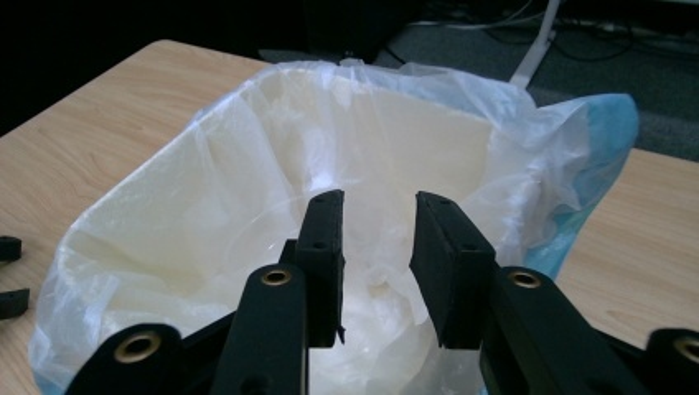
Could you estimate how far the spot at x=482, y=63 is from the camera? 154.2 centimetres.
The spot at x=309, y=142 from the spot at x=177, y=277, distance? I get 10.9 centimetres.
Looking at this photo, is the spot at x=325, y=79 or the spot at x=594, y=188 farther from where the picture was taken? It's the spot at x=325, y=79.
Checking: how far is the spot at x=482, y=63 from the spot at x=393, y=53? Roughly 40.2 centimetres in a straight line.
